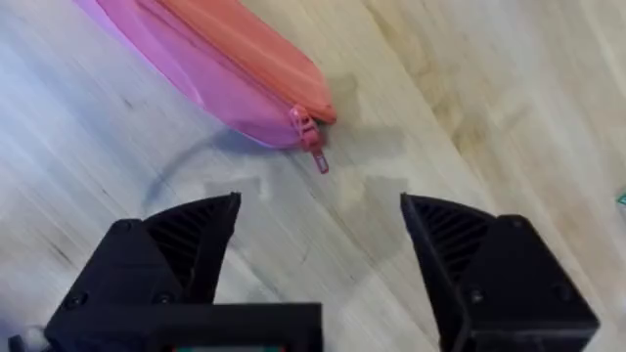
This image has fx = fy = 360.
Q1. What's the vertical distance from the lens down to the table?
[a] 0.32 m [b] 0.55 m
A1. a

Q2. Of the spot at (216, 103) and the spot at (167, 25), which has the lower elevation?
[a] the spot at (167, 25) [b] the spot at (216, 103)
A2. b

